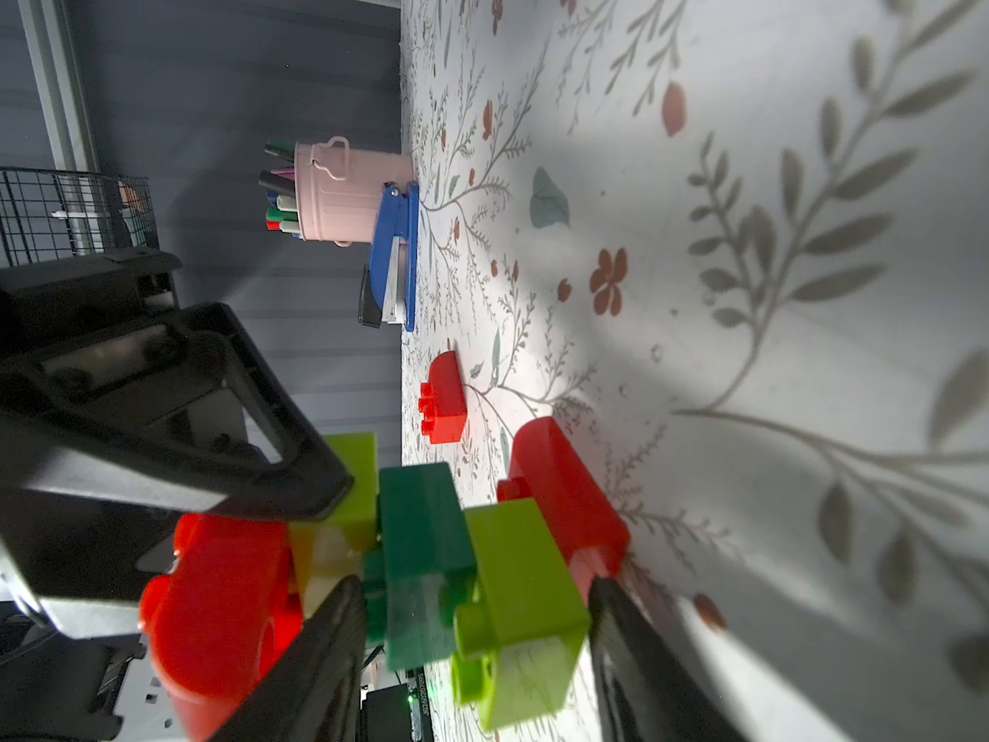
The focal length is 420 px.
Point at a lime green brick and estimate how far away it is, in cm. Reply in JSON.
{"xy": [521, 629], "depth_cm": 7.8}
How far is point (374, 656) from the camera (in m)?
0.491
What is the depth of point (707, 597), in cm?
7.4
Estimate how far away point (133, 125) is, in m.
0.480
